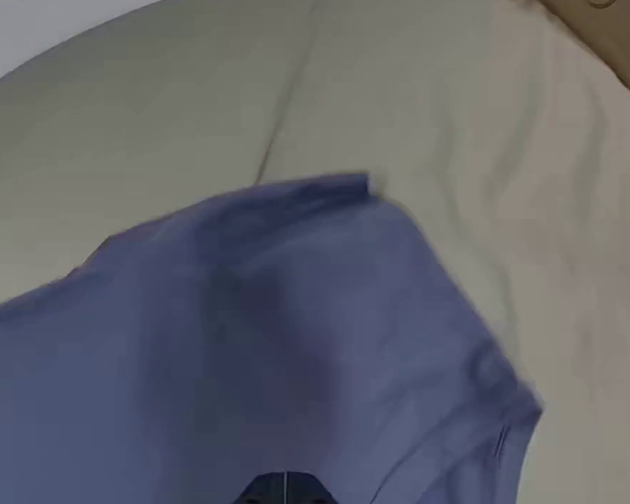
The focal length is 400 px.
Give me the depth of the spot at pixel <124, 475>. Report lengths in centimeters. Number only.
18.7
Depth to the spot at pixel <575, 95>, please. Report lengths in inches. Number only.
12.6
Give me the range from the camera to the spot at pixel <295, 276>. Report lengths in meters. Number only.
0.243
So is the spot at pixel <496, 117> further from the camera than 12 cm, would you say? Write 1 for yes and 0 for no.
1
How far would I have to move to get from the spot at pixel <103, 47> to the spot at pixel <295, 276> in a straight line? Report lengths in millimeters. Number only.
627
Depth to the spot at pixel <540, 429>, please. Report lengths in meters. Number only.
0.172
